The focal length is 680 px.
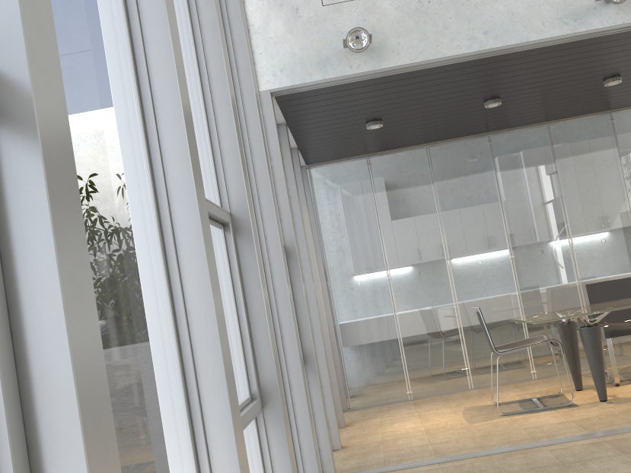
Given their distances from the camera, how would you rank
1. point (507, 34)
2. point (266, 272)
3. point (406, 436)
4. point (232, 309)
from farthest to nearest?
point (406, 436), point (507, 34), point (266, 272), point (232, 309)

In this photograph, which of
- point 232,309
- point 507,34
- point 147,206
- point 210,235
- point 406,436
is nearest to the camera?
point 147,206

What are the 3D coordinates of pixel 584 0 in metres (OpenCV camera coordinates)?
(1.84, -1.61, 4.61)

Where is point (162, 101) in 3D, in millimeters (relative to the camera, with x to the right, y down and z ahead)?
(-428, -378, 1917)

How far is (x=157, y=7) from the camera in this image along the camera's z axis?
194 cm

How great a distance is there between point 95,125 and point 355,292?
590 cm

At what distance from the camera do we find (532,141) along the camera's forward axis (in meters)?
7.31

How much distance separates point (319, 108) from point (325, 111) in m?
0.12

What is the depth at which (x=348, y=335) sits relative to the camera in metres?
7.28

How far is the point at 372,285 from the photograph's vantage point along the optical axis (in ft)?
23.9

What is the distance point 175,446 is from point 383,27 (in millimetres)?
3706

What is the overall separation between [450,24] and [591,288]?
3274 millimetres

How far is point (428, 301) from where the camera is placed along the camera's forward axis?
7.23 m

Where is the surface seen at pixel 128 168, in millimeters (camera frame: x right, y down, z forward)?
(-467, -170, 1707)

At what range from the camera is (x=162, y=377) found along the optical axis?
167 cm

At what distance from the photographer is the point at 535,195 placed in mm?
7247

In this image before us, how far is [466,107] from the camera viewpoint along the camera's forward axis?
608cm

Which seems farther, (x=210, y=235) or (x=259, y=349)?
(x=259, y=349)

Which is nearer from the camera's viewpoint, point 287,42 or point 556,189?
point 287,42

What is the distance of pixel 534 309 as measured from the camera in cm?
712

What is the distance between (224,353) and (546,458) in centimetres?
295

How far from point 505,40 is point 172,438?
3.87 meters

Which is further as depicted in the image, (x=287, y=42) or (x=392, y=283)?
(x=392, y=283)
